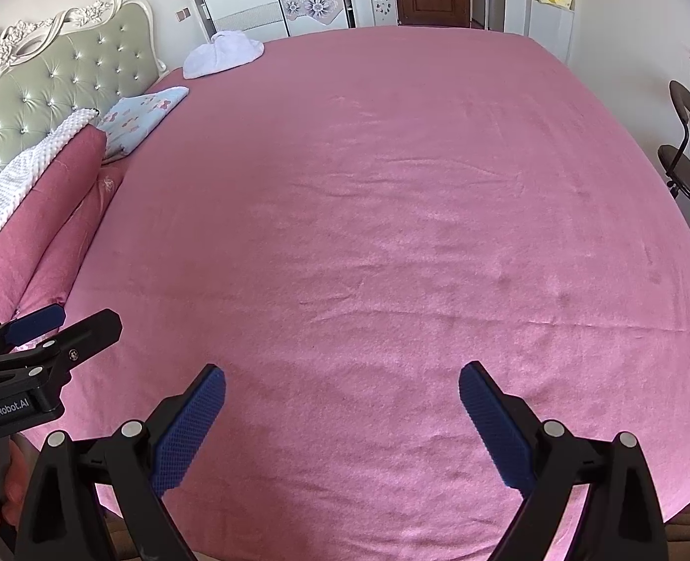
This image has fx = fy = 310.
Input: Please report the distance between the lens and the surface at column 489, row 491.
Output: approximately 10.5 inches
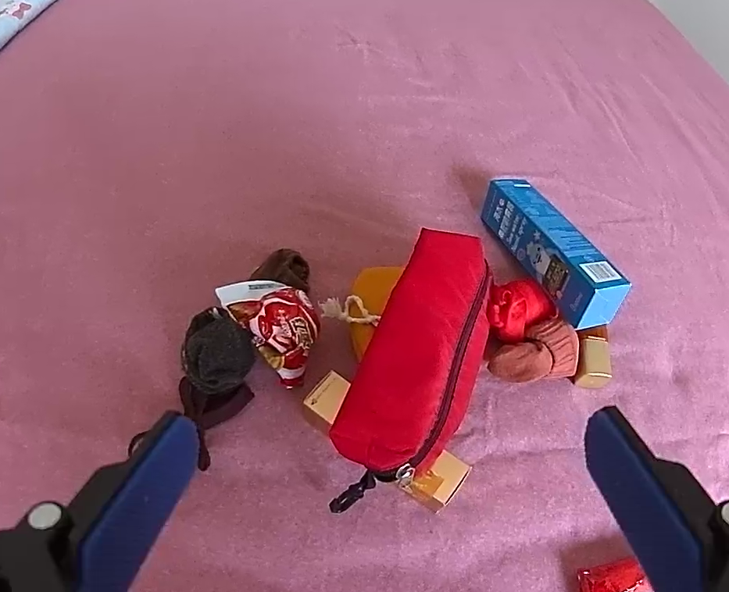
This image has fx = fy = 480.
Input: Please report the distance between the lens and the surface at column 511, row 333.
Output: approximately 15.0 inches
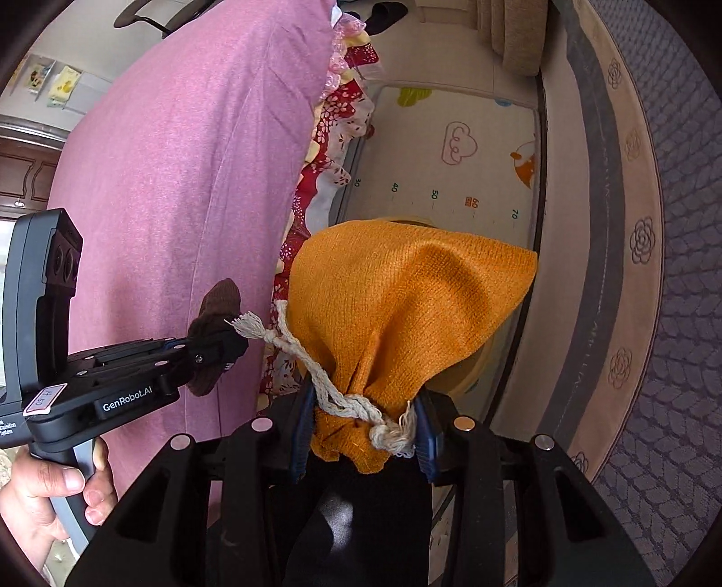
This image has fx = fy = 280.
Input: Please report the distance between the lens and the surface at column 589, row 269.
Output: approximately 8.6 inches
